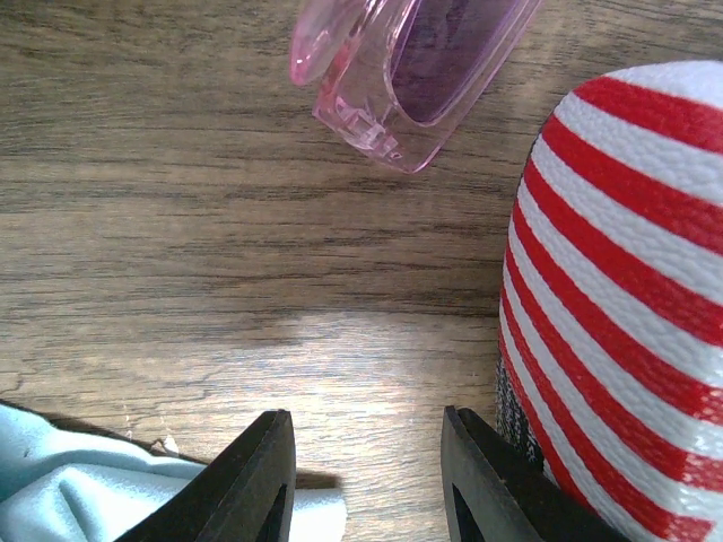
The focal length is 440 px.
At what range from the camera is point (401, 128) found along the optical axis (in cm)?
10.4

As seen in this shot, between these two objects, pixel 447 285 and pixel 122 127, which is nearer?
pixel 122 127

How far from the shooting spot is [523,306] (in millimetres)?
78

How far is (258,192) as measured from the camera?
105 mm

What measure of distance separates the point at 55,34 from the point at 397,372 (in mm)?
111

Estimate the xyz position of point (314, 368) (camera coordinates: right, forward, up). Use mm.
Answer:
(-14, 120, -25)

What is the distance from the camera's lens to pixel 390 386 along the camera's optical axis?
0.124 metres

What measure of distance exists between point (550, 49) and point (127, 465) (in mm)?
152

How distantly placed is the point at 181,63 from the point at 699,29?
0.124 meters

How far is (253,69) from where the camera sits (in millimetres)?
98

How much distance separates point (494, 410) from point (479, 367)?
0.051ft

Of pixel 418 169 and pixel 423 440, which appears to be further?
pixel 423 440

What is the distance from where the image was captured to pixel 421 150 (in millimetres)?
107

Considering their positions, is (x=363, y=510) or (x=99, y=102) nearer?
(x=99, y=102)

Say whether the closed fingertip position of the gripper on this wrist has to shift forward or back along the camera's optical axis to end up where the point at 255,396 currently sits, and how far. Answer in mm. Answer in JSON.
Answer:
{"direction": "forward", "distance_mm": 25}

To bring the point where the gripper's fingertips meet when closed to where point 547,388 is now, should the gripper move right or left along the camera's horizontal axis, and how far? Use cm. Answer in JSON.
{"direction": "right", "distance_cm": 2.7}

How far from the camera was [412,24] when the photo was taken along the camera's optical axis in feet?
0.325

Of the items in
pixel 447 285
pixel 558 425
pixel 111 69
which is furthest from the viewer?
pixel 447 285

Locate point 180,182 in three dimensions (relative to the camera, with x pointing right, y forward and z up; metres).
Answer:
(-0.043, 0.102, 0.021)

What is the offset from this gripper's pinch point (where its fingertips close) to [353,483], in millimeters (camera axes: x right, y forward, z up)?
(-5, 37, -28)

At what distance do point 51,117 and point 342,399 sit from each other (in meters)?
0.097

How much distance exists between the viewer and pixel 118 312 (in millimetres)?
108

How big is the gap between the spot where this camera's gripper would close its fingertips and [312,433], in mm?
35

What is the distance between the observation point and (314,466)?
12.8 centimetres

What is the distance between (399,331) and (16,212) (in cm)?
9.5

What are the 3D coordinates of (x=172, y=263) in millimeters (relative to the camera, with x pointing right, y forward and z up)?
(-47, 107, 3)

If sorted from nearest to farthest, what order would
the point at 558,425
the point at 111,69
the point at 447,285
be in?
the point at 558,425 → the point at 111,69 → the point at 447,285
